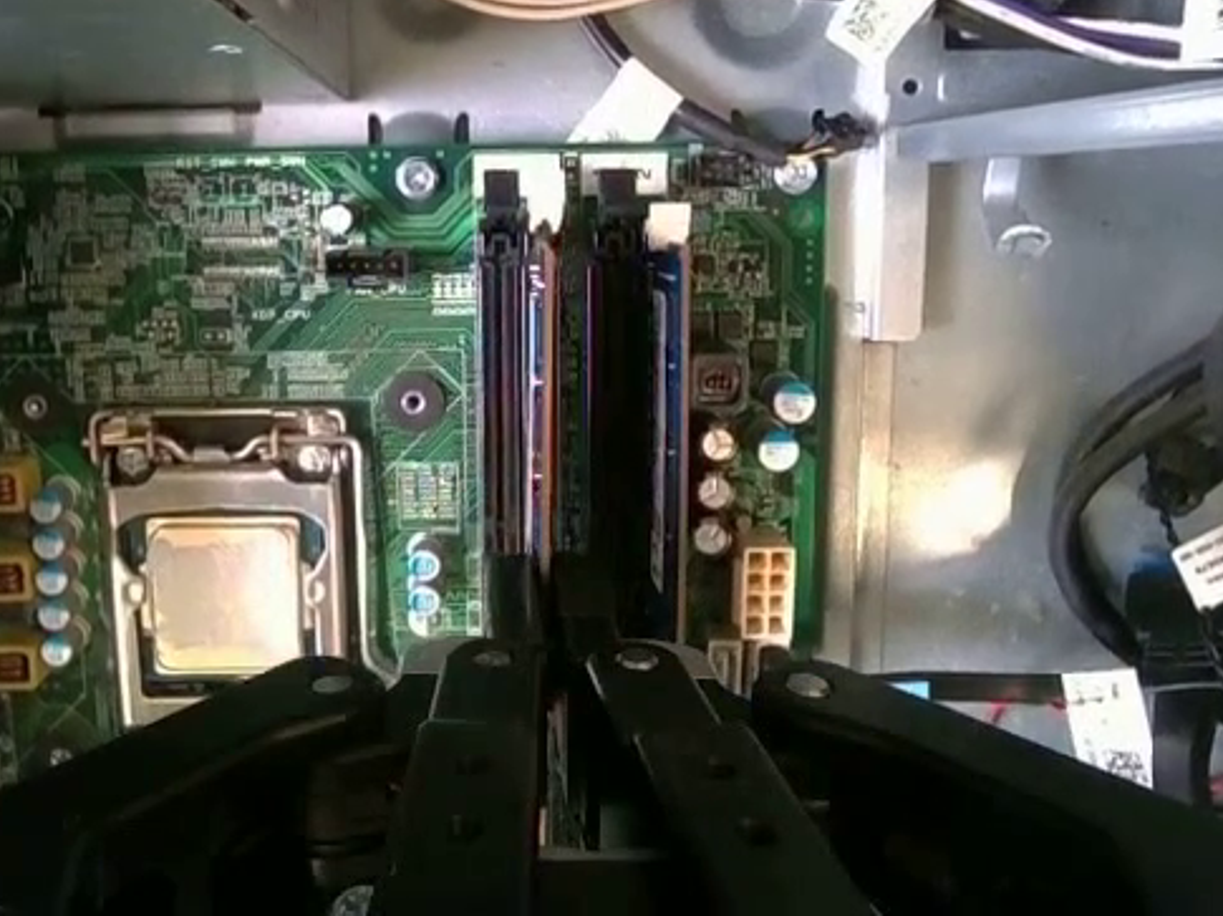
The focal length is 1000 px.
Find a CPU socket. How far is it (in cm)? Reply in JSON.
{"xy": [240, 561], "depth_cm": 19.5}
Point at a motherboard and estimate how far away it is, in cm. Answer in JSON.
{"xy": [49, 447], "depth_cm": 19.7}
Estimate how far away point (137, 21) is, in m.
0.102
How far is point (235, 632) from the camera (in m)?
0.197
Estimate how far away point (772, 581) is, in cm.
19.2
